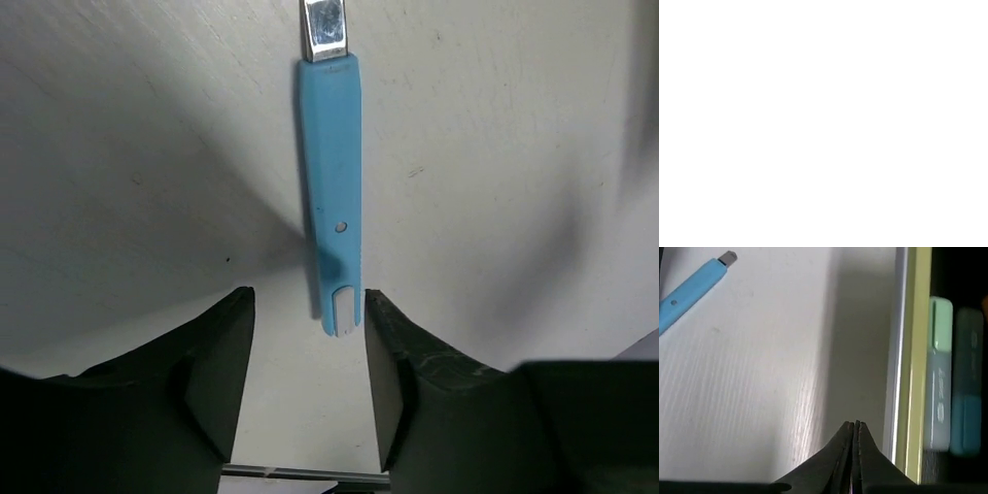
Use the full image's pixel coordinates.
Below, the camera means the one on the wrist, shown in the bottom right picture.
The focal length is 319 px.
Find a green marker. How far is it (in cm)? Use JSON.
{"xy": [938, 374], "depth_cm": 23.6}
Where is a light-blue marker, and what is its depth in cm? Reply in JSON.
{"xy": [967, 381], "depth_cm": 24.2}
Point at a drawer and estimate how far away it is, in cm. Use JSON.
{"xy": [910, 341], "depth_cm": 18.8}
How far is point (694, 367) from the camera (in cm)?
27.9
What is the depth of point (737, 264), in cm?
30.3
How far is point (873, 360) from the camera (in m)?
0.329
